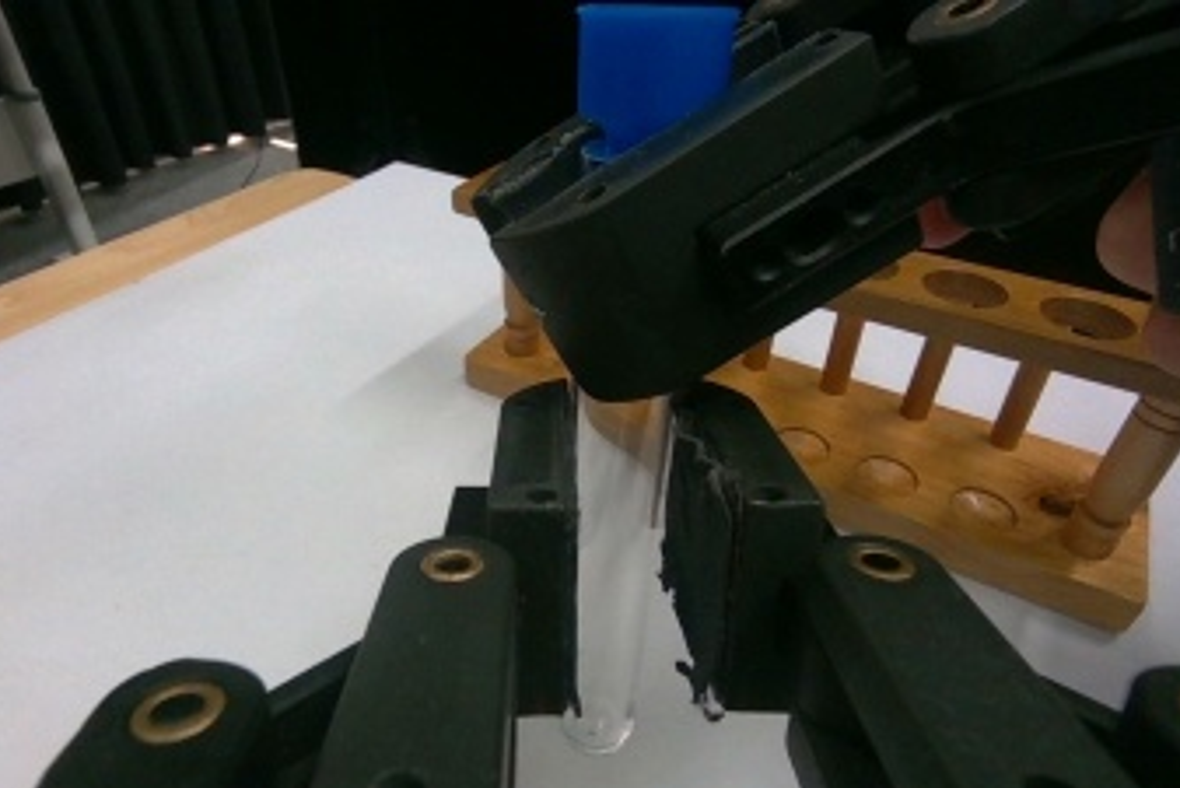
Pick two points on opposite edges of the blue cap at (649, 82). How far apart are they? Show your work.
Actual span ≈ 1.3 cm
Opposite edges: (579, 82), (726, 82)
Span in the image = 726 - 579 = 147 px
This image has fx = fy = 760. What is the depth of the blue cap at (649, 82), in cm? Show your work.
Depth = focal length · actual span / span in the image = 760 · 1.3 / 147 = 6.7 cm
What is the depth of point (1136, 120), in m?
0.072
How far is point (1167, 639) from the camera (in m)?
0.225
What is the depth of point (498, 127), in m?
1.200
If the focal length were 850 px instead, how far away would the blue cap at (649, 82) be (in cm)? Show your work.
Depth = focal length · actual span / span in the image = 850 · 1.3 / 147 = 7.5 cm
